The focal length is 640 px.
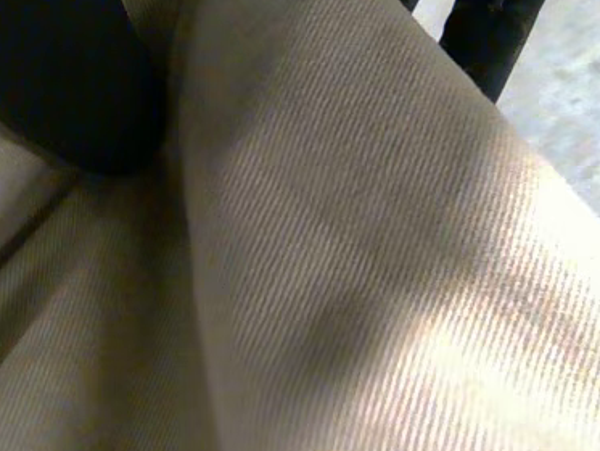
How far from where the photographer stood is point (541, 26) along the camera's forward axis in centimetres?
60.9

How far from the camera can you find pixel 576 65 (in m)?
0.60

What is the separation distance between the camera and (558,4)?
602mm

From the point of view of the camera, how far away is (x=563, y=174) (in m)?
0.61

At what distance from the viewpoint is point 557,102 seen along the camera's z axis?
0.61 m
